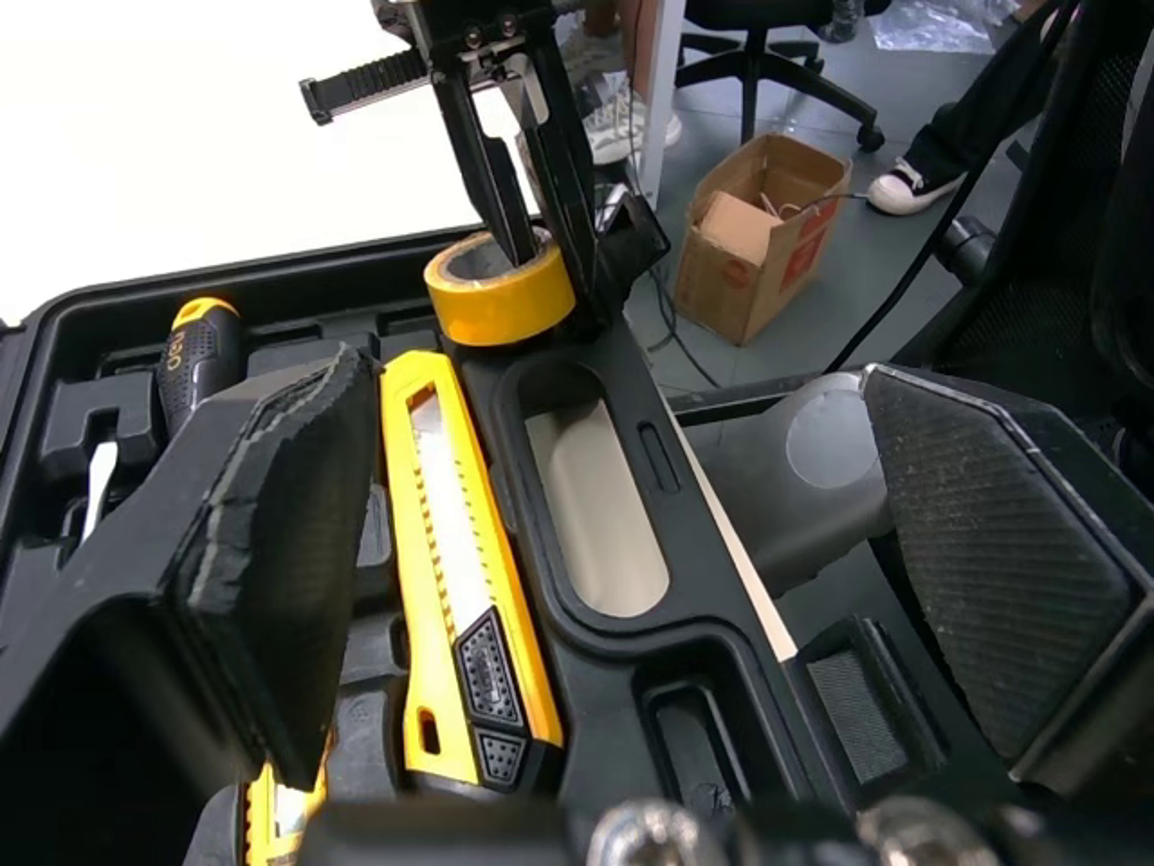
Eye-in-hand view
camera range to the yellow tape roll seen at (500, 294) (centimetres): 21
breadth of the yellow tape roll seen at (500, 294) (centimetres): 4
